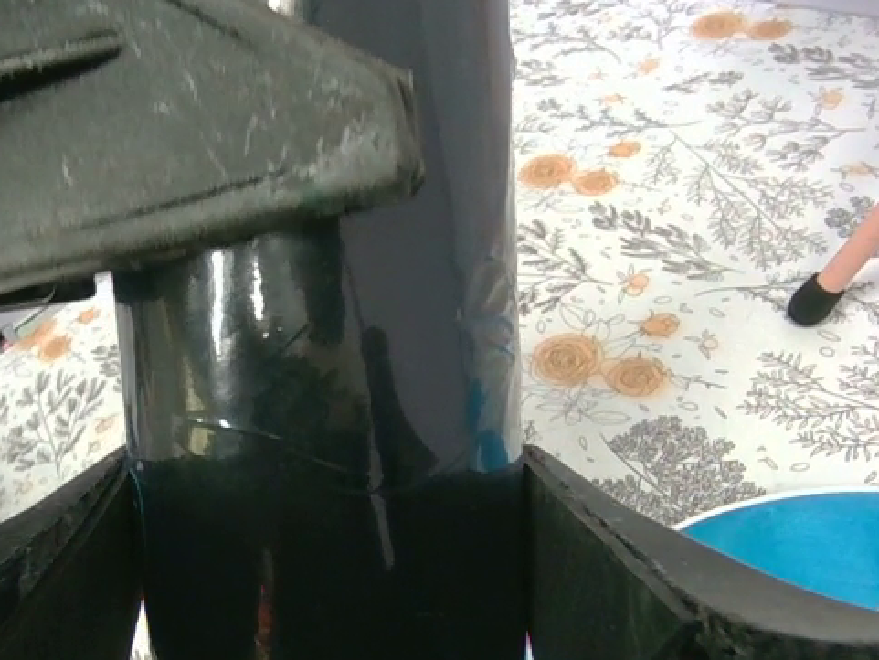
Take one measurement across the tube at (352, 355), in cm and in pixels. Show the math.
Actual size ≈ 5.9 cm
Opposite edges: (125, 363), (512, 350)
Size in the image = √((512 − 125)² + (363 − 350)²) = 387 px
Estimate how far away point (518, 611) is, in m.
0.127
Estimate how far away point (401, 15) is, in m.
0.103
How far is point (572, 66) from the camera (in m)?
0.653
